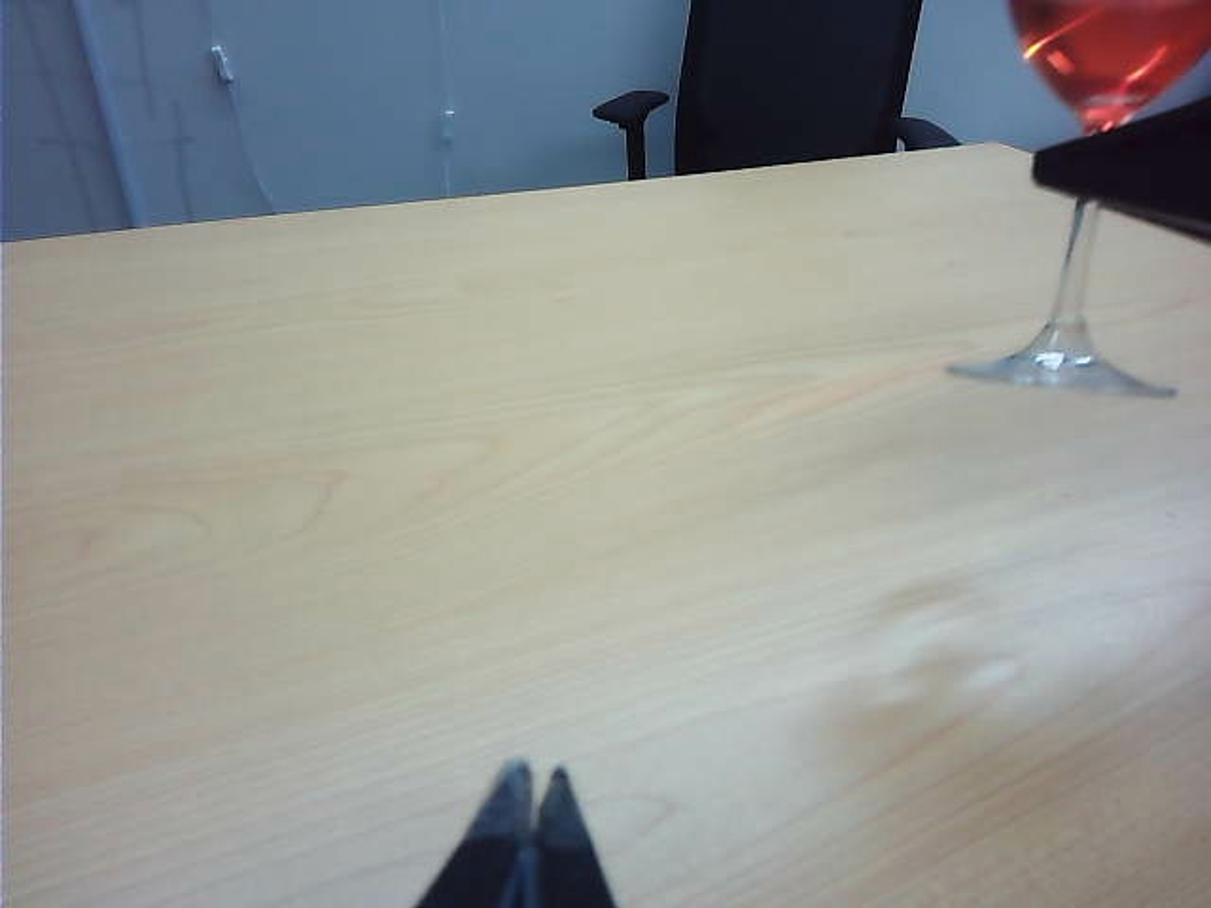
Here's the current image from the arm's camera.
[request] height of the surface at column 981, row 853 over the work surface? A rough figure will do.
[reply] 0 centimetres
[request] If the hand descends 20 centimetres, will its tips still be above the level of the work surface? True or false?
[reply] false
